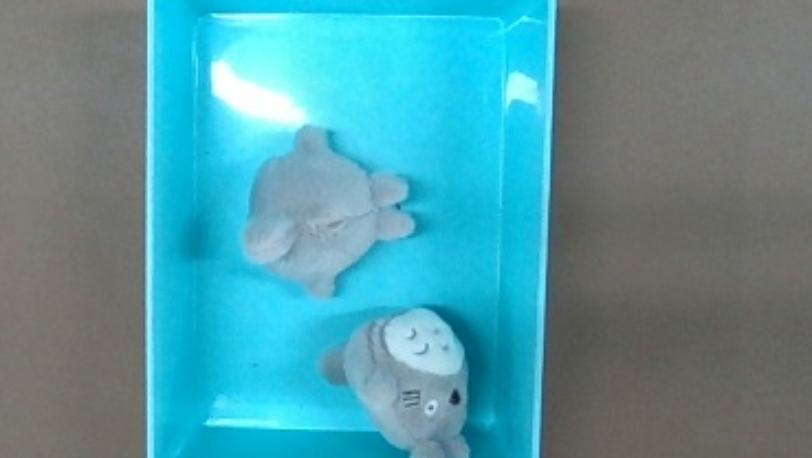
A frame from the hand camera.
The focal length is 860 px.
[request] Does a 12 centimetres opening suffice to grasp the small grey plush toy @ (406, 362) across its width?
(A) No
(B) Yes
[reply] (B) Yes
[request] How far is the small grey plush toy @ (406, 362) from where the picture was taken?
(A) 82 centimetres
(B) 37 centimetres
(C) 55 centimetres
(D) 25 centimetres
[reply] (C) 55 centimetres
